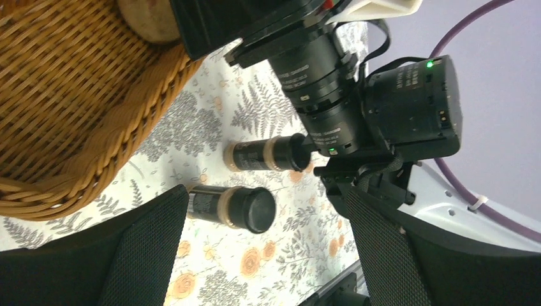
Between the spot at pixel [448, 146] and the spot at pixel [56, 199], the one lying at greater depth is the spot at pixel [448, 146].
The camera is separated from the spot at pixel [231, 256] by 35 centimetres.
Along the camera's viewing axis, the spot at pixel [425, 244] is 8 centimetres out.
Checking the spot at pixel [111, 265] against the spot at pixel [424, 25], the one with less depth is the spot at pixel [111, 265].
The spot at pixel [16, 119] lies at roughly 19 centimetres from the camera.
The vector from the spot at pixel [425, 244] to the spot at pixel [111, 265] has a length of 9 centimetres.
